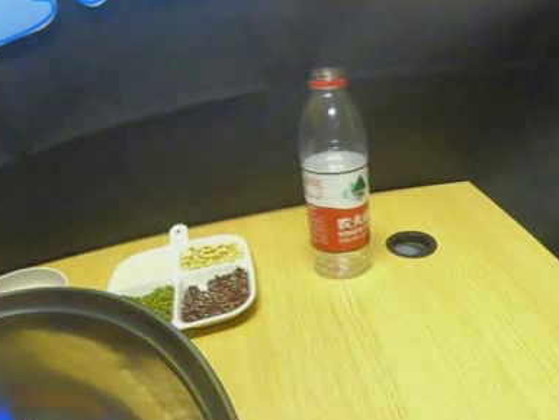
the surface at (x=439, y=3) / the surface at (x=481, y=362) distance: 0.479 metres.
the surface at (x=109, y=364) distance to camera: 0.175 metres.
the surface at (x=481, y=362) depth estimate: 0.321 metres.
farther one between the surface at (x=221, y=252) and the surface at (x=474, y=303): The surface at (x=221, y=252).
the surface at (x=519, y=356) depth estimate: 0.319 metres.
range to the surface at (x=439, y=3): 0.515 metres.
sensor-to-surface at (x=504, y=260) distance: 0.447 metres.
